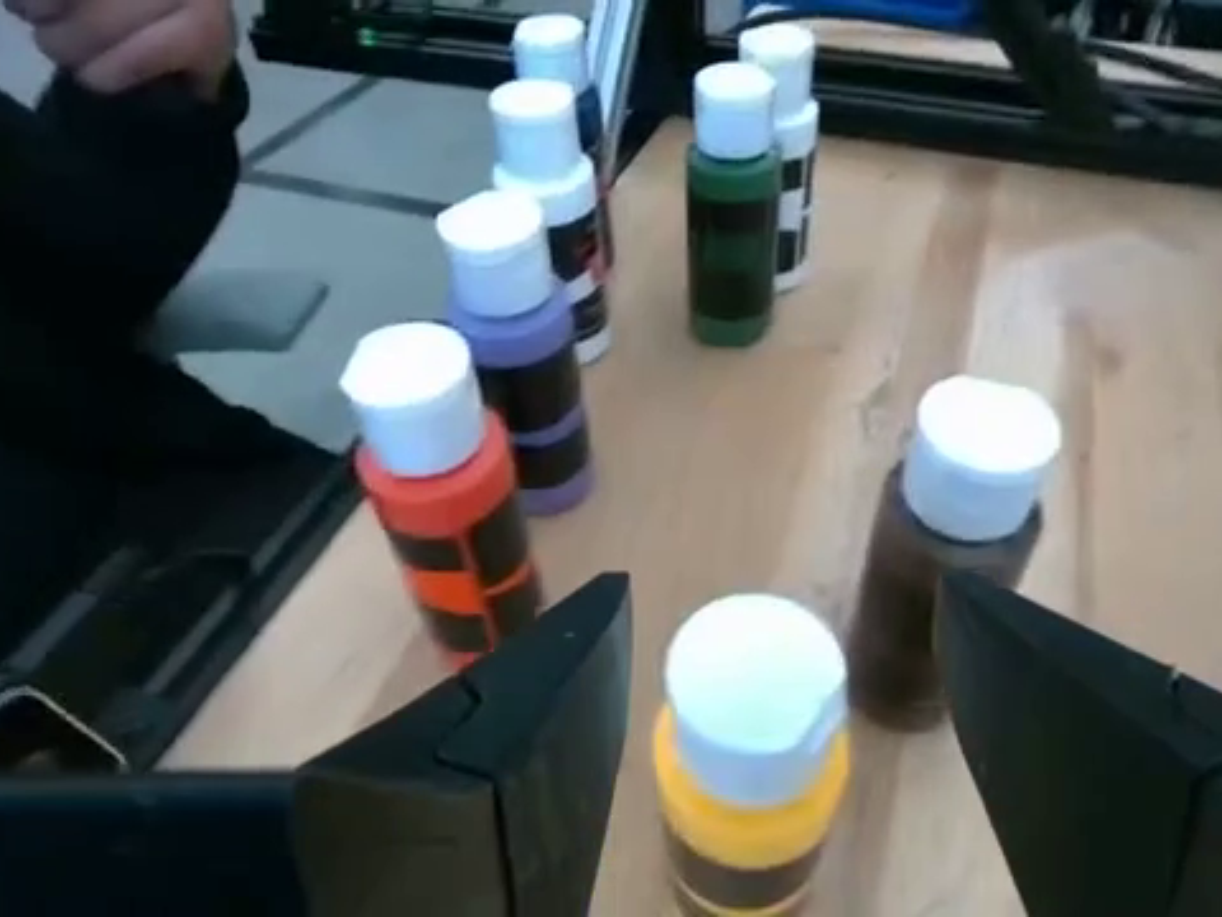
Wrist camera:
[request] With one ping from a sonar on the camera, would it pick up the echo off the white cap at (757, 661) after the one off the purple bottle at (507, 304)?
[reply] no
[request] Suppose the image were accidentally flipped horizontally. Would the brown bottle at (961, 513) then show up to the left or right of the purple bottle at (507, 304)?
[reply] left
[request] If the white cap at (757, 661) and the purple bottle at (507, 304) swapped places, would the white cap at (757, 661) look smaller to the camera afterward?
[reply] yes
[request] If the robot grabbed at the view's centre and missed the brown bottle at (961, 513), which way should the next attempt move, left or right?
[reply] right
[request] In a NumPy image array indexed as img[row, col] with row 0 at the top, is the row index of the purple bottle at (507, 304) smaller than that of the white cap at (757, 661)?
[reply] yes
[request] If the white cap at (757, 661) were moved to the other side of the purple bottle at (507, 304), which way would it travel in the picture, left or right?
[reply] left
